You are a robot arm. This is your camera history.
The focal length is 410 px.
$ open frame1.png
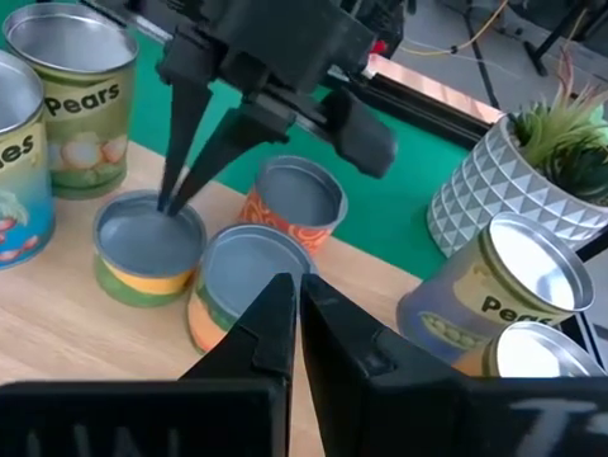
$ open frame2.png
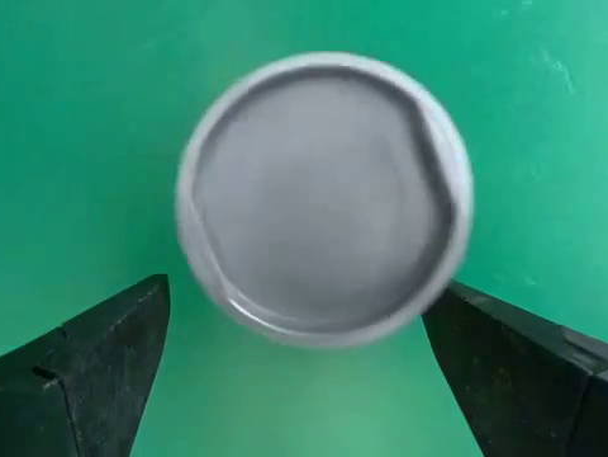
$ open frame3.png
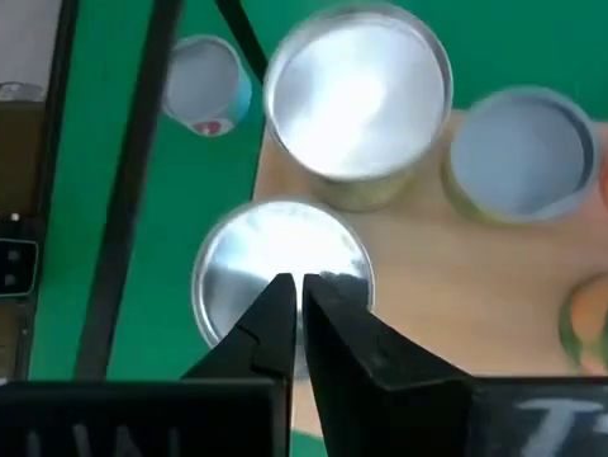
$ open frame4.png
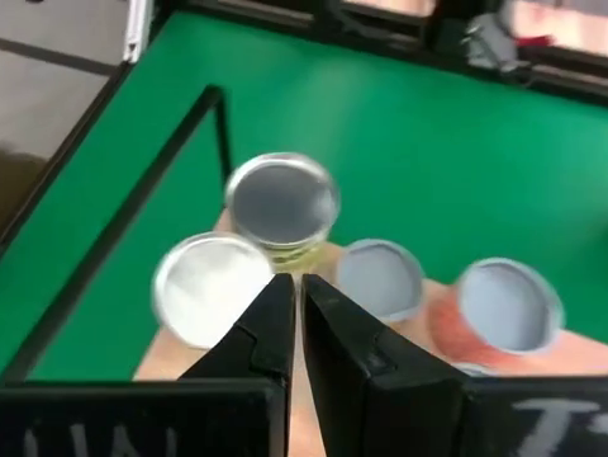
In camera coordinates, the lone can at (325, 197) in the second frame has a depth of 94 millimetres.
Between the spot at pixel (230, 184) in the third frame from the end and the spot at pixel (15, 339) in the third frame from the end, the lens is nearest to the spot at pixel (230, 184) in the third frame from the end.
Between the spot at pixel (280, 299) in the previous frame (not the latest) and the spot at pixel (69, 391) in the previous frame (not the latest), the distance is 56 millimetres.
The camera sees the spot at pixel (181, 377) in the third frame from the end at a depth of 133 millimetres.
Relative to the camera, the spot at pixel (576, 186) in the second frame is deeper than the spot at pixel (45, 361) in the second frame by 72 millimetres.
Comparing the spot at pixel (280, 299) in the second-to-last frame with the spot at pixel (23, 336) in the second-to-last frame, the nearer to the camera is the spot at pixel (280, 299) in the second-to-last frame.
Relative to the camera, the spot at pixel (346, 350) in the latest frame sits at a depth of 68 millimetres.
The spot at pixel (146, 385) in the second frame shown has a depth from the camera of 88 millimetres.
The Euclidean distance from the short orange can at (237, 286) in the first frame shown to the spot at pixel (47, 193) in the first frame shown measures 117 millimetres.
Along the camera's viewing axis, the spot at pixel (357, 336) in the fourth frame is 72 millimetres out.
